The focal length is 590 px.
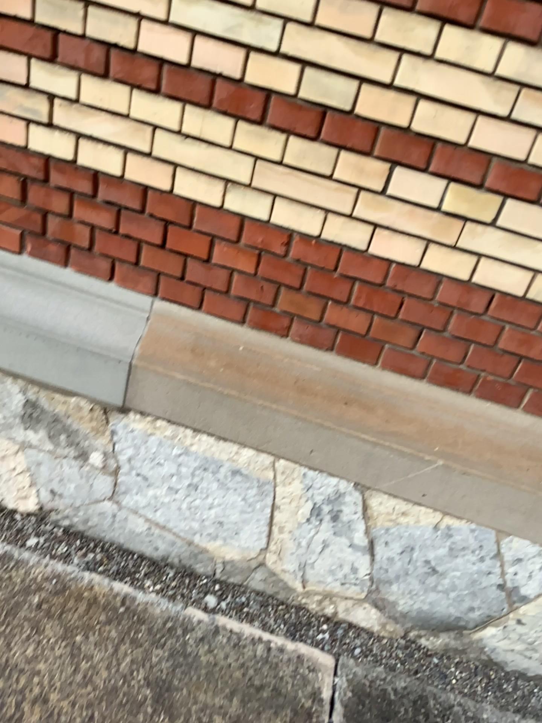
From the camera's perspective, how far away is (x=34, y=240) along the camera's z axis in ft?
5.28

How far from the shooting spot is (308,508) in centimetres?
170

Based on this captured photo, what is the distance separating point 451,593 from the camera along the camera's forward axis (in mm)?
1740

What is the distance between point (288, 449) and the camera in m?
1.61

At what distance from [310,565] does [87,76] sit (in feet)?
4.79

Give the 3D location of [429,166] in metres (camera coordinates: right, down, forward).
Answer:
(0.35, -0.41, 1.31)

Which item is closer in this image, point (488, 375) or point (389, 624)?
point (488, 375)

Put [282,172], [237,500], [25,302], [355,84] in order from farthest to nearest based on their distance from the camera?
[237,500] > [25,302] > [282,172] > [355,84]

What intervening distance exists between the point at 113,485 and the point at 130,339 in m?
0.50

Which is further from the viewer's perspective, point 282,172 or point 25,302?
point 25,302

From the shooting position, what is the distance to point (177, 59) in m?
1.32

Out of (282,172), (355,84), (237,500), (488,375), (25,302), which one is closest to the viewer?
(355,84)

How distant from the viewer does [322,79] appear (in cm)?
128

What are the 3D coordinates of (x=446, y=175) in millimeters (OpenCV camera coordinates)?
(389, -395, 1313)

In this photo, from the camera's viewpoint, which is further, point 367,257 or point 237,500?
point 237,500

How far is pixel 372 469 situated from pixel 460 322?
0.45 m

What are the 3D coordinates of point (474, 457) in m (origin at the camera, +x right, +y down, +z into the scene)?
(0.53, 0.27, 1.54)

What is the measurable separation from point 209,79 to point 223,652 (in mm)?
1507

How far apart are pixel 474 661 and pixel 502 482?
2.21ft

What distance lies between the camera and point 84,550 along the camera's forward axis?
187 cm

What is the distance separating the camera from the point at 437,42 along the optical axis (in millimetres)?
1207

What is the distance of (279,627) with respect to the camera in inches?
71.1

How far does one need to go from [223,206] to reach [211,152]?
127 mm
